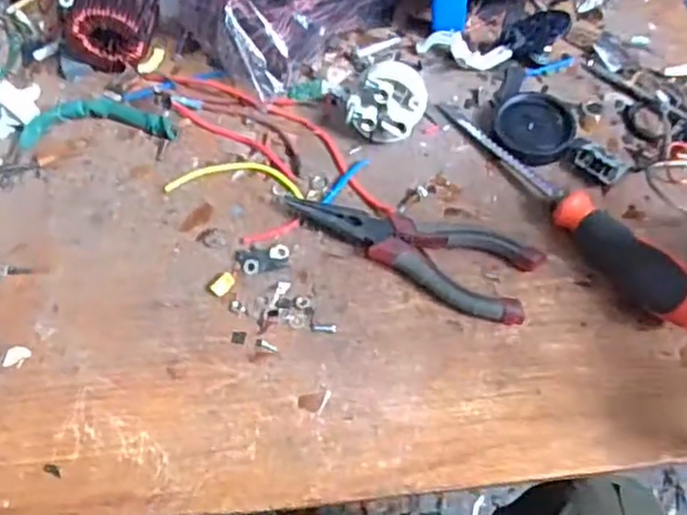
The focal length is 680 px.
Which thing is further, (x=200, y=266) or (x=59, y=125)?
(x=59, y=125)

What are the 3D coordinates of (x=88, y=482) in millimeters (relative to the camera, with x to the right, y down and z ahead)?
(-135, 119, 358)

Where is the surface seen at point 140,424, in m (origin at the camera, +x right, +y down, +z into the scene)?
(-0.111, 0.092, 0.372)

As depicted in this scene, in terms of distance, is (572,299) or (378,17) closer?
(572,299)

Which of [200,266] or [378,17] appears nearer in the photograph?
[200,266]

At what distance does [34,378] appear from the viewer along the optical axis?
0.388 metres

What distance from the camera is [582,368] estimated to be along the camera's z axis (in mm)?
376

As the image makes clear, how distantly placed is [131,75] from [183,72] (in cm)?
3.7

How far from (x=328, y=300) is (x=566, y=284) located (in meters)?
0.140

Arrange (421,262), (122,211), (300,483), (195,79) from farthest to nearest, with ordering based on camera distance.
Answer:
1. (195,79)
2. (122,211)
3. (421,262)
4. (300,483)

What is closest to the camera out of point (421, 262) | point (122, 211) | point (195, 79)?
point (421, 262)

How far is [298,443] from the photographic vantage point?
14.29 inches

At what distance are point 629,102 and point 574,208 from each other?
0.386ft

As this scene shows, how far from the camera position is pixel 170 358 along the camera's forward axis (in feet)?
1.278

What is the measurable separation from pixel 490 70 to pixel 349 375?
25.0 centimetres

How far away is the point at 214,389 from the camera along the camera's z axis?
14.94 inches

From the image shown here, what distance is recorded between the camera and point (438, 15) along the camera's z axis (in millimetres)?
484

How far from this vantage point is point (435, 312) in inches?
15.60

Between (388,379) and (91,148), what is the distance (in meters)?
0.263

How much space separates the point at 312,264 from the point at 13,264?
18.8cm

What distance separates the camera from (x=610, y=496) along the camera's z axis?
1.678ft

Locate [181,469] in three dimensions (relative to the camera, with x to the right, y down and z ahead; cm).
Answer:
(-8.6, 11.3, 36.0)

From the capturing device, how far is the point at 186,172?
0.454 metres
